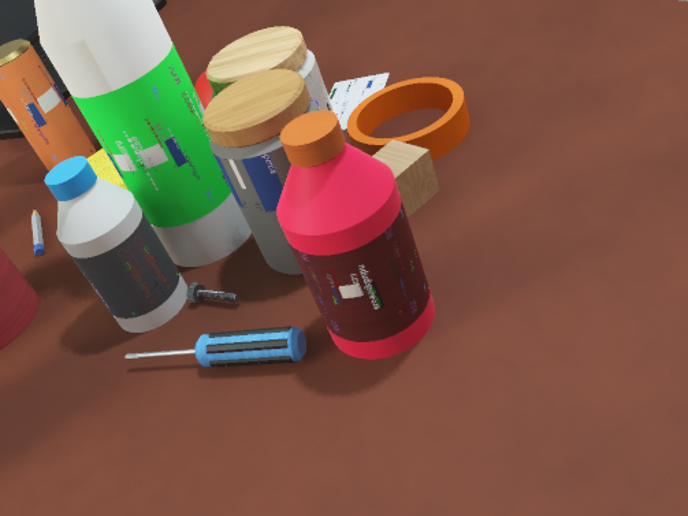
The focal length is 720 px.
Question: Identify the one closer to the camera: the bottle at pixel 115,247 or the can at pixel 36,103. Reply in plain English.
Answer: The nearer to the camera, of the bottle at pixel 115,247 and the can at pixel 36,103, is the bottle.

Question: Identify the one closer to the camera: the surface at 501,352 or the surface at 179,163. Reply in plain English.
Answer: The nearer to the camera, of the surface at 501,352 and the surface at 179,163, is the surface at 501,352.

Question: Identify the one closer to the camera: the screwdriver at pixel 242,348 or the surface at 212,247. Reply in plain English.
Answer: The nearer to the camera, of the screwdriver at pixel 242,348 and the surface at 212,247, is the screwdriver at pixel 242,348.

